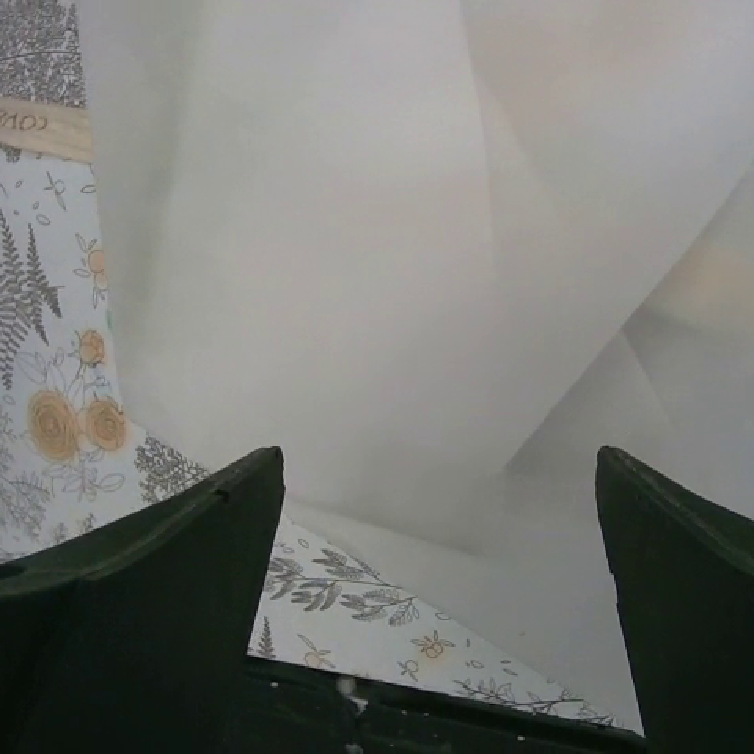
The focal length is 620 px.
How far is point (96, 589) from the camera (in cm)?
7.1
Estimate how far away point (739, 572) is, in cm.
7.8
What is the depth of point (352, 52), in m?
0.227
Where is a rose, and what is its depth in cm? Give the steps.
Position in the image: (54, 424)
Edges: (44, 389), (62, 461)
Apparent size = √((62 − 44)² + (461 − 389)²) = 74 px
Real size ≈ 4.0 cm
Depth = focal length × real size ÷ apparent size = 620 × 4.0 ÷ 74 = 33.5 cm
